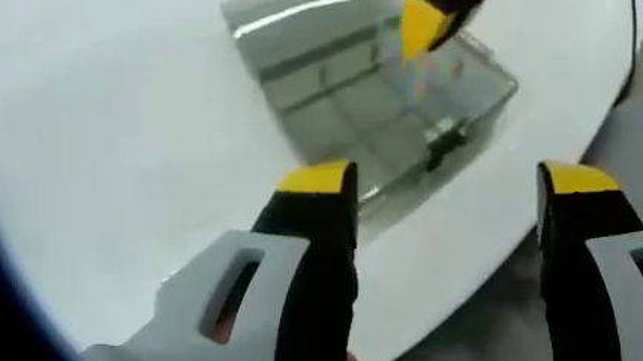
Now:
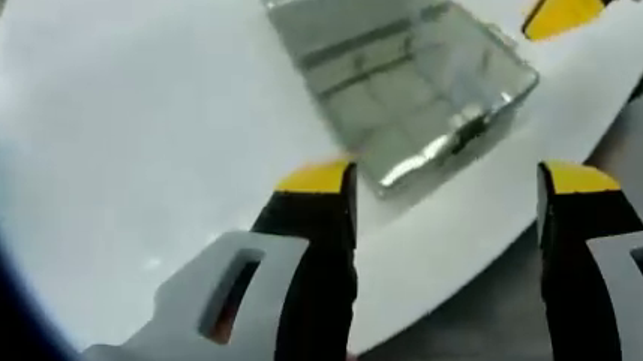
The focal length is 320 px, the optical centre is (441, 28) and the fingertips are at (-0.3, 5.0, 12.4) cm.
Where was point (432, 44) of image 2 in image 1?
[400, 54]
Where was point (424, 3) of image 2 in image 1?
[391, 13]
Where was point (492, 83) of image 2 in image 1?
[467, 92]
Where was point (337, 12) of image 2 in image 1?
[300, 24]
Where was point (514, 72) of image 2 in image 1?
[490, 80]
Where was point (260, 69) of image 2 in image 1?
[221, 85]
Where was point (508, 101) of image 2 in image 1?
[486, 110]
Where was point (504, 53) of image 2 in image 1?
[477, 60]
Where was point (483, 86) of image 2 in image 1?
[457, 95]
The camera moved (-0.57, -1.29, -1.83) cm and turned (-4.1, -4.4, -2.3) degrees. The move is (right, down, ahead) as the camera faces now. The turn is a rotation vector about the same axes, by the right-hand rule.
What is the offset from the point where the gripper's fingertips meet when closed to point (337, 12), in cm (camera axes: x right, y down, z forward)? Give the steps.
Same point in image 1: (300, 24)
Lens distortion: small
Without the rotation = (300, 24) rotated by (4.1, 4.4, 2.3) degrees = (329, -4)
Parallax in y = -4 − 12 = -16 px
Pixels from centre = -4 − 28 = -32 px
Depth = (focal length × move down − pixels from centre × move ahead) / parallax = (320 × (-1.29) − (-32) × (-1.83)) / (-16) = (-412.8 − 58.56) / (-16) = -471.36 / (-16) = 29.5 cm
Right of the camera ≈ -9.9 cm
Down from the camera ≈ -1.5 cm
Offset = (right, down, depth) − fingertips = (-9.9, -1.5, 29.5) − (-0.3, 5.0, 12.4) = (-9.6, -6.5, 17.1) cm
Would the fingertips close on that exact spot? no
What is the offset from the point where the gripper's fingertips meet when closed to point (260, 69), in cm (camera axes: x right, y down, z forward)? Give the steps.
Same point in image 1: (221, 85)
Lens distortion: too large to triangulate
Estimated depth ≈ 25.8 cm
Right of the camera ≈ -16.7 cm
Down from the camera ≈ 3.8 cm
Offset = (right, down, depth) − fingertips = (-16.7, 3.8, 25.8) − (-0.3, 5.0, 12.4) = (-16.4, -1.2, 13.4) cm
Would the fingertips close on that exact spot? no
